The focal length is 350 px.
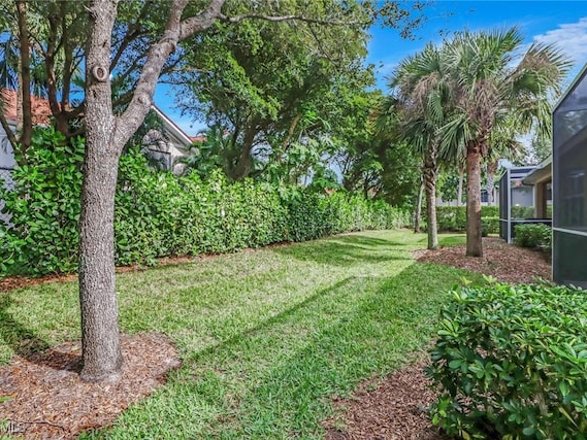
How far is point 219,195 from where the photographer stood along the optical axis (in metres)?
8.01

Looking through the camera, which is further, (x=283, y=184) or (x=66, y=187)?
(x=283, y=184)

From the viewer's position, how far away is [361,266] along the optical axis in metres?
7.95

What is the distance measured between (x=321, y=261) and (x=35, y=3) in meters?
7.46

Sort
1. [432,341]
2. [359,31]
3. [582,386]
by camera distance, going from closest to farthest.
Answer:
[582,386]
[432,341]
[359,31]

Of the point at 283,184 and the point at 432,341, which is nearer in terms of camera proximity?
the point at 432,341

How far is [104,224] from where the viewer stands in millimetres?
2720

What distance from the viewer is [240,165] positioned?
13.3 meters

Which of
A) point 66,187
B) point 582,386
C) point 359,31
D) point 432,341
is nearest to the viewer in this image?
point 582,386

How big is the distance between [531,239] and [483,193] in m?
34.7

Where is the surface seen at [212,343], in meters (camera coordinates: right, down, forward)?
(-0.83, 1.26, 3.53)

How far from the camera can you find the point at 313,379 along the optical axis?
9.46 feet

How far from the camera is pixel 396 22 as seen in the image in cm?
625

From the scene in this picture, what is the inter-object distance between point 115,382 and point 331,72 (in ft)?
33.1

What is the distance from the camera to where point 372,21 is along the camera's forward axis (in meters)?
6.22

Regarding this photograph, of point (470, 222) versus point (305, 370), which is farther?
point (470, 222)

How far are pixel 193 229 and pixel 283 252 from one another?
8.32 ft

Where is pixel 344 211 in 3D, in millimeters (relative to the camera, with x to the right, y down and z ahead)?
(2177, -357, 15219)

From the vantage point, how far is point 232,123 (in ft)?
45.8

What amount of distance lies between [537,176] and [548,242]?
463cm

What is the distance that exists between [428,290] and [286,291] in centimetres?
237

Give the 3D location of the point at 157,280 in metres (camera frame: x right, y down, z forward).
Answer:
(-2.19, 0.98, 5.56)

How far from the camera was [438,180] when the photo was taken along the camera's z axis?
68.3 ft
